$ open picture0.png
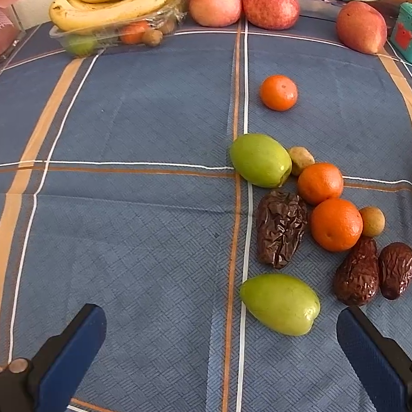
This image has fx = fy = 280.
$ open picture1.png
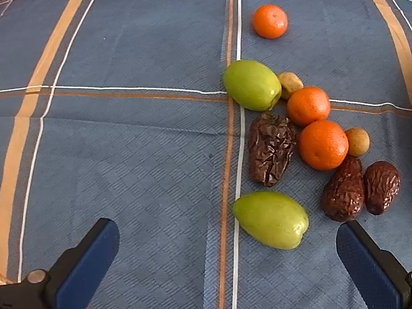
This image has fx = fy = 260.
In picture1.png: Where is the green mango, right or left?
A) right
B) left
A
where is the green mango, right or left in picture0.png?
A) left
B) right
B
